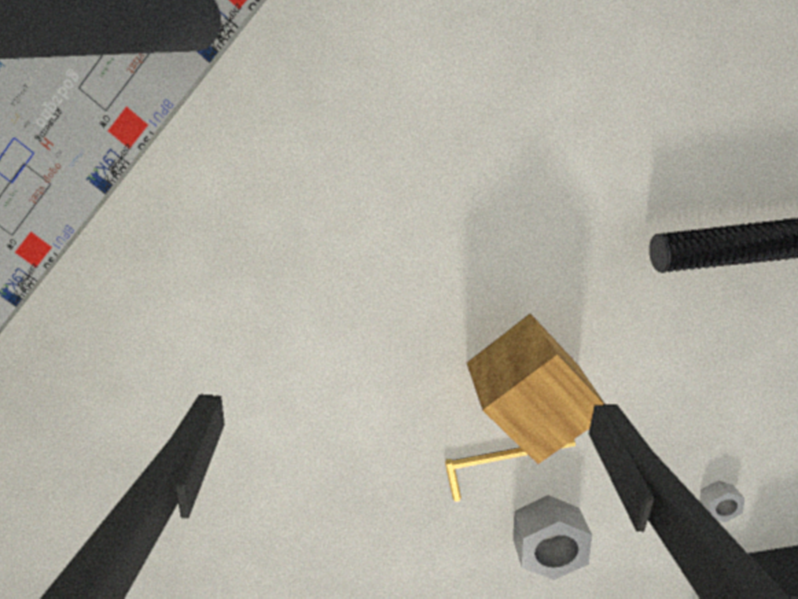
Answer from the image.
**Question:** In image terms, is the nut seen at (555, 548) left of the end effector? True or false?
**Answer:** False.

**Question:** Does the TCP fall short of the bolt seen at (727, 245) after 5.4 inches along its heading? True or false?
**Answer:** False.

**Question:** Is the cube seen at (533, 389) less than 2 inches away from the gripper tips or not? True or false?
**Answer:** False.

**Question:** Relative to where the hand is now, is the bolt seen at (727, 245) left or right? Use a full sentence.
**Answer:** Aligning the TCP with the bolt seen at (727, 245) requires a shift to the right.

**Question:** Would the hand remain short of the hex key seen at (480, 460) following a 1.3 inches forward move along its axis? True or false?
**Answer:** True.

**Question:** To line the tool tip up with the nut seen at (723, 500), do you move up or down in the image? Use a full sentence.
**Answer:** Judging by the wrist camera, the tool tip reaches alignment with the nut seen at (723, 500) by moving down.

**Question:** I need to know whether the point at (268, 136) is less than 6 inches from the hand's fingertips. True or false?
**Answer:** True.

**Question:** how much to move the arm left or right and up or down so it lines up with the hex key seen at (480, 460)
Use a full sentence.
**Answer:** Depth aside, aligning with the hex key seen at (480, 460) needs a move of 1.6 inches right and 3.4 inches down.

